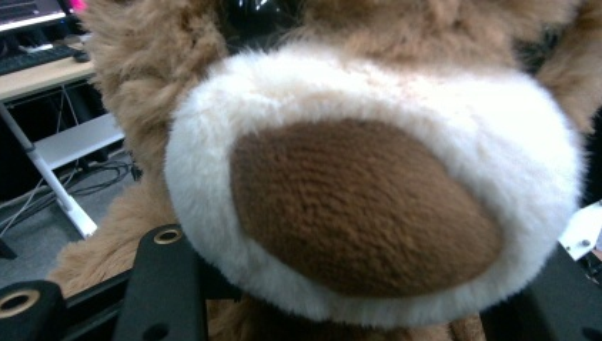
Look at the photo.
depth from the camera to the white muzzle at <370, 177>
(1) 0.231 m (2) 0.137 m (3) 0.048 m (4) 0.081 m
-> 3
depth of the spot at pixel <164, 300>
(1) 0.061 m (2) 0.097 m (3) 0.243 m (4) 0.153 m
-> 1
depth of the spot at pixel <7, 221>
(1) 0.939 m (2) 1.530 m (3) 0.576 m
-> 2
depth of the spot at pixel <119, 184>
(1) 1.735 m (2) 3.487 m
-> 1
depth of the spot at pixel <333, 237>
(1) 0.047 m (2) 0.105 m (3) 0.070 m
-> 1
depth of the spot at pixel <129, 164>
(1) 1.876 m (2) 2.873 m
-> 1
